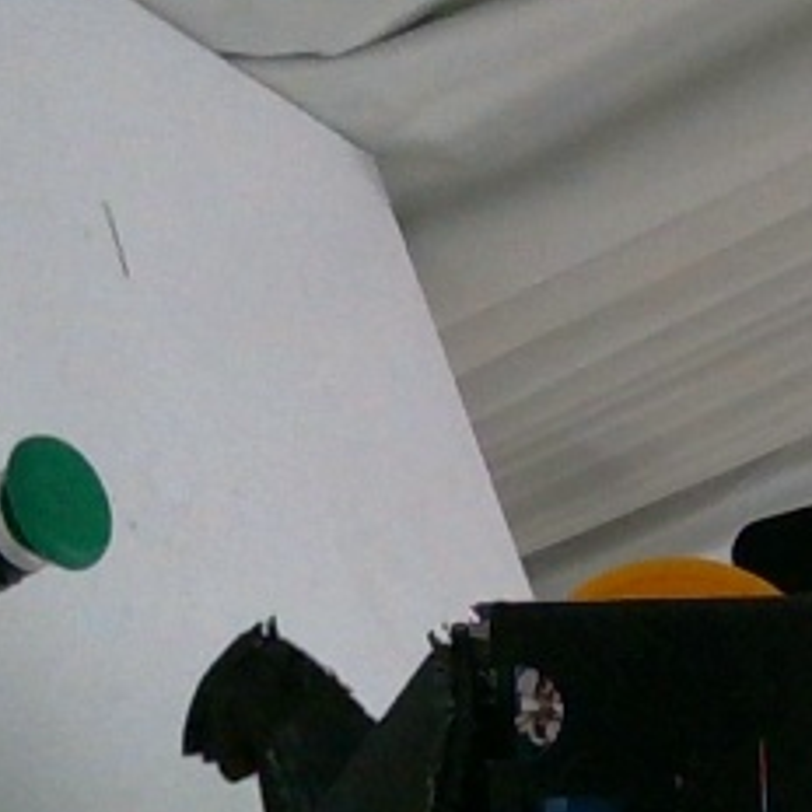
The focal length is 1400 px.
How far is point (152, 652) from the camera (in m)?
0.507
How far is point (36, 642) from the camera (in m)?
0.450
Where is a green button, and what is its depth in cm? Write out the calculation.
Location: (54, 495)
Edges: (25, 443), (86, 565)
Span in the image = √((86 - 25)² + (565 - 443)²) = 136 px
True span ≈ 3.6 cm
Distance = focal length · true span / span in the image = 1400 · 3.6 / 136 = 37.1 cm
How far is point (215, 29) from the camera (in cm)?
75.0
